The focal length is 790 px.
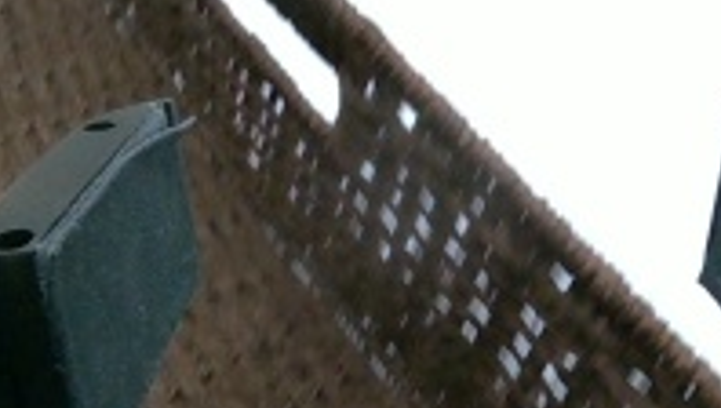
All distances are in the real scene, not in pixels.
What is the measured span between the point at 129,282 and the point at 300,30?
5.70 inches

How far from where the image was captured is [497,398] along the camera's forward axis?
0.700 ft

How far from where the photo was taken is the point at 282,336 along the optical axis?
0.886ft

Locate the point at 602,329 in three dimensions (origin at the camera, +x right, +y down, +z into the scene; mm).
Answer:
(52, 27, 164)

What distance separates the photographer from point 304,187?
0.267m

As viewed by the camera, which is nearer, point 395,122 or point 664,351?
point 664,351

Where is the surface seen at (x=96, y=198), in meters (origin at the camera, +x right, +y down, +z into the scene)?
(-0.028, 0.000, 0.087)

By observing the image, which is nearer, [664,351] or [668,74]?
[664,351]

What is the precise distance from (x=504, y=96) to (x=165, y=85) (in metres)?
0.151

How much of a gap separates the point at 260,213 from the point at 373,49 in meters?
0.117

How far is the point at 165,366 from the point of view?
25.9 centimetres

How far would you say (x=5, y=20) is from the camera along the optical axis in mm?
355

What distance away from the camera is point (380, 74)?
0.202 meters

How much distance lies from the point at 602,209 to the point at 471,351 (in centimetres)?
14.0

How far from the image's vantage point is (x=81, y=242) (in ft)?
0.271

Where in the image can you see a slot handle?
(278,41)

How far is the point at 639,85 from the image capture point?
15.15 inches

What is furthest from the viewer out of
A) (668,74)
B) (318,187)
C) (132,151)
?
(668,74)
